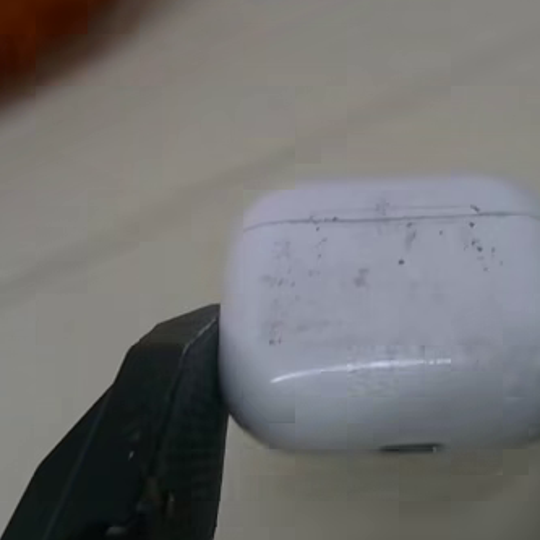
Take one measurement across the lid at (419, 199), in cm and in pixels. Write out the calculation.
Real span ≈ 4.4 cm
Opposite edges: (256, 206), (534, 195)
Apparent span = √((534 − 256)² + (206 − 195)²) = 278 px
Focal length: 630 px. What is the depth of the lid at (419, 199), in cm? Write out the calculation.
Distance from the camera = focal length × real span / apparent span = 630 × 4.4 / 278 = 10.0 cm
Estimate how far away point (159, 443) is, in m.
0.064
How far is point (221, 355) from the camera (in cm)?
8.7
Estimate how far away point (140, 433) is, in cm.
6.5
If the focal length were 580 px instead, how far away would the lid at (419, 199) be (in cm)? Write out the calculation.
Distance from the camera = focal length × real span / apparent span = 580 × 4.4 / 278 = 9.2 cm
